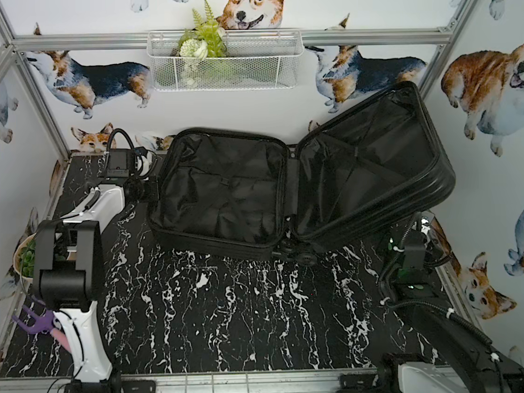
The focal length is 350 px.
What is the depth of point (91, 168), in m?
1.203
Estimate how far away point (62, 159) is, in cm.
125.3
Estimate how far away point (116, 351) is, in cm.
82.1
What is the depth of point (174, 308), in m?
0.883
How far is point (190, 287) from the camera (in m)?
0.920
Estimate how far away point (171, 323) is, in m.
0.861
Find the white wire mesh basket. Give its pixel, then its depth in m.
(174, 67), 0.876 m
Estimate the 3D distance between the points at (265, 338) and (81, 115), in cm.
88.3
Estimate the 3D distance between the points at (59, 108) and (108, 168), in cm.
46.0
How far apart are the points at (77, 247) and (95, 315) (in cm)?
13.6
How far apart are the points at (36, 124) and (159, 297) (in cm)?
67.5
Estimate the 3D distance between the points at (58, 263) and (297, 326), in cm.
58.9
